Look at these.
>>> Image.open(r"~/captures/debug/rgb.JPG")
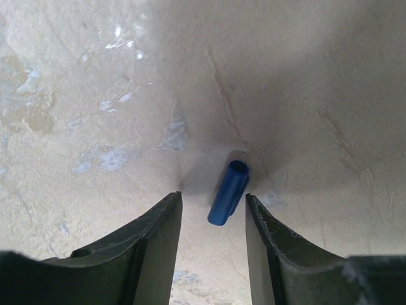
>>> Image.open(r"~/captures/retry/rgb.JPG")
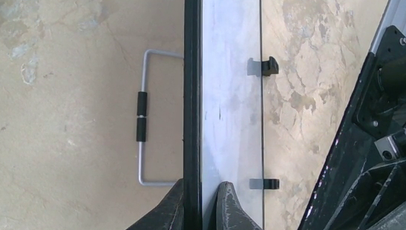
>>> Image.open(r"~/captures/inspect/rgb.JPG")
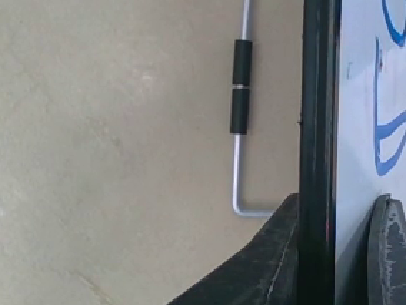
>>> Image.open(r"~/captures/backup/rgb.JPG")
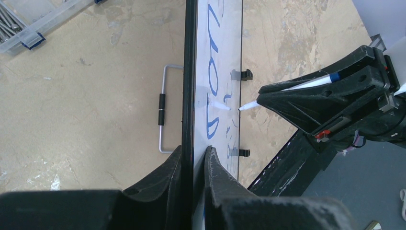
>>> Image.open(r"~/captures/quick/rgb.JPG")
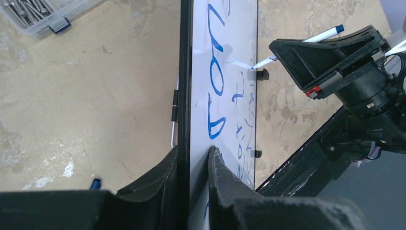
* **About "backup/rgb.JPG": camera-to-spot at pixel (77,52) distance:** 311 millimetres
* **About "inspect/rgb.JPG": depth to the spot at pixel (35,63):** 351 millimetres
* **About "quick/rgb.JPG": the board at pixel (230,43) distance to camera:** 187 millimetres
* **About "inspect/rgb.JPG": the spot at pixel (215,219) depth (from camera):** 365 millimetres
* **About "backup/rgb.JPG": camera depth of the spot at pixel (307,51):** 488 millimetres
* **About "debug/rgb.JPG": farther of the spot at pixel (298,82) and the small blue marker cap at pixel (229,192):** the small blue marker cap at pixel (229,192)
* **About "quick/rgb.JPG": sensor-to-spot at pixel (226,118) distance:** 179 millimetres
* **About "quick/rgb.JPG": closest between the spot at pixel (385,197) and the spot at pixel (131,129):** the spot at pixel (131,129)
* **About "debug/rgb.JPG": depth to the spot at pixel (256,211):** 110 millimetres
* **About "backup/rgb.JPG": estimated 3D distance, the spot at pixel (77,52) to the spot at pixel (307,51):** 476 millimetres
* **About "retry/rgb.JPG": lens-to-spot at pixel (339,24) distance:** 503 millimetres
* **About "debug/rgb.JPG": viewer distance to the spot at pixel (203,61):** 110 millimetres
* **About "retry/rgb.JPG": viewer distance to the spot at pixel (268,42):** 443 millimetres
